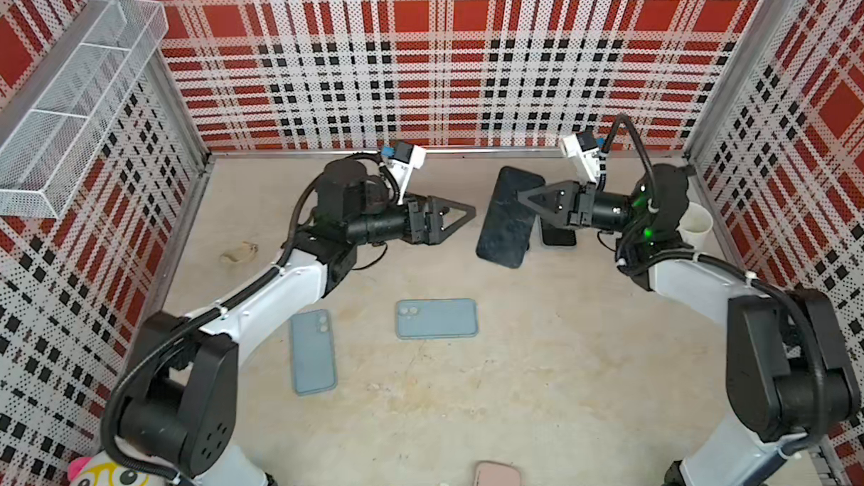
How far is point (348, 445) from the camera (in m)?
0.830
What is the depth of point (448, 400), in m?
0.870
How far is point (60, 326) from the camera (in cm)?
80.5
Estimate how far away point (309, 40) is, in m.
1.050
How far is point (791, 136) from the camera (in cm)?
94.7
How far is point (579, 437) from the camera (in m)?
0.839
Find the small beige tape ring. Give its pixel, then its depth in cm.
(246, 255), 104.1 cm
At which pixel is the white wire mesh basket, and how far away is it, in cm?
(38, 171), 69.3 cm
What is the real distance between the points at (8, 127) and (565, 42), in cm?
94.0
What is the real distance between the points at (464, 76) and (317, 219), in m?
0.580
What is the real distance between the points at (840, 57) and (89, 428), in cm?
137.4
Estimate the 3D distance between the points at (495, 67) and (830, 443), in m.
0.901
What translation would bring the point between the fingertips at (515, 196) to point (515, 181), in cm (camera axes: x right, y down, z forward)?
-0.1, -2.4, 0.3
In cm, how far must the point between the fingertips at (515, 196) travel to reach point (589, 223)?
11.6
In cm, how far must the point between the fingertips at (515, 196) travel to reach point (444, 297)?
29.4
